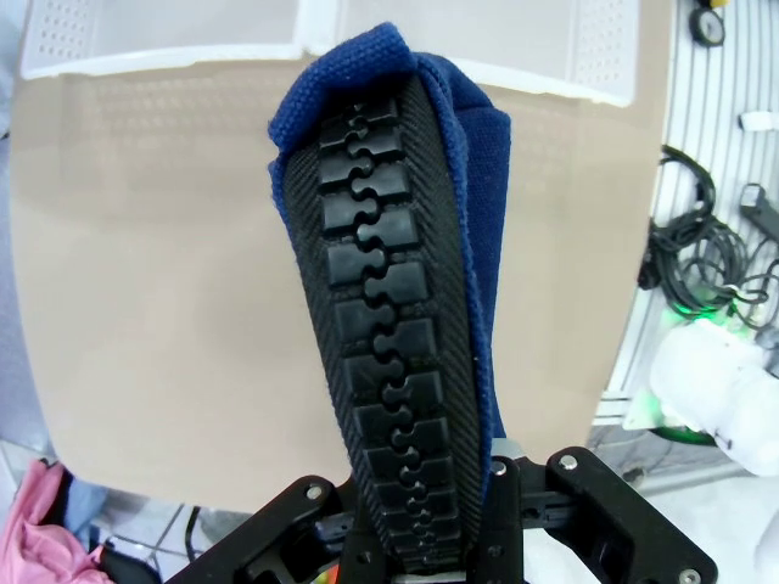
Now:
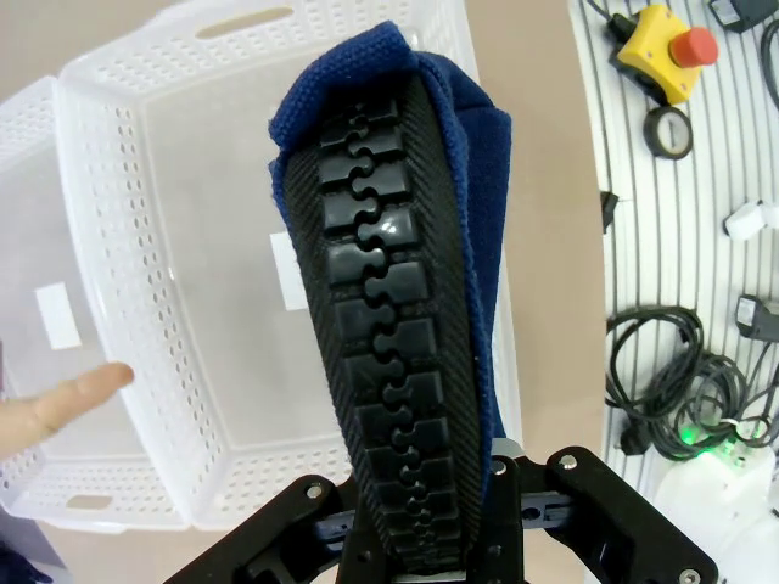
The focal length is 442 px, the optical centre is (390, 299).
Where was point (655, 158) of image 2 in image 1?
[694, 43]
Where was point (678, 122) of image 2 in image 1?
[715, 21]
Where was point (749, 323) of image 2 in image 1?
[752, 203]
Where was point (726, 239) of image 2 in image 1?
[739, 131]
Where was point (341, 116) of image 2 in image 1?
on the gripper
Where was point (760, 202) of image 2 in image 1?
[769, 110]
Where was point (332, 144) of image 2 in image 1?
on the gripper
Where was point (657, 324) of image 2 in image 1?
[680, 170]
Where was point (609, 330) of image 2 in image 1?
hidden
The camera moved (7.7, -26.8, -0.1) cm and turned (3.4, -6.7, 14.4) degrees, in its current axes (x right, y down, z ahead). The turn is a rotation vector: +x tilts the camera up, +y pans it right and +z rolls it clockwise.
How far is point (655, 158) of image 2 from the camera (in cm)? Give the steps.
Same point in image 1: (694, 43)
Lens distortion: too large to triangulate
Depth ≈ 39.5 cm
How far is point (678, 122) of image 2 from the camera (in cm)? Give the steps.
Same point in image 1: (715, 21)
Lens distortion: too large to triangulate
Depth ≈ 36.5 cm
